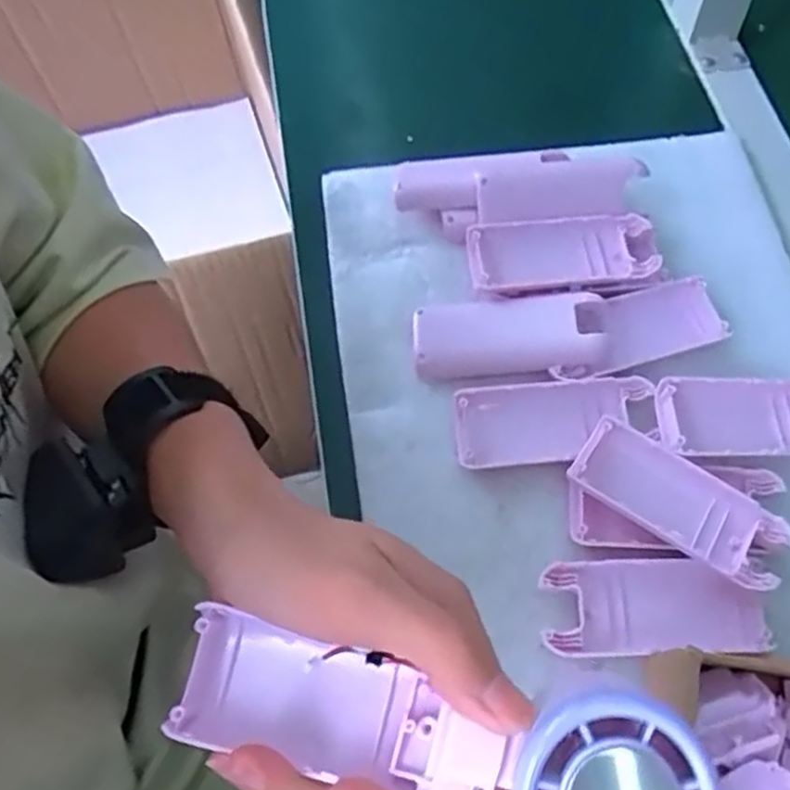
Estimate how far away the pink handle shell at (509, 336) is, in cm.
39.7
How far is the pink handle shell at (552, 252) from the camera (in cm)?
41.2
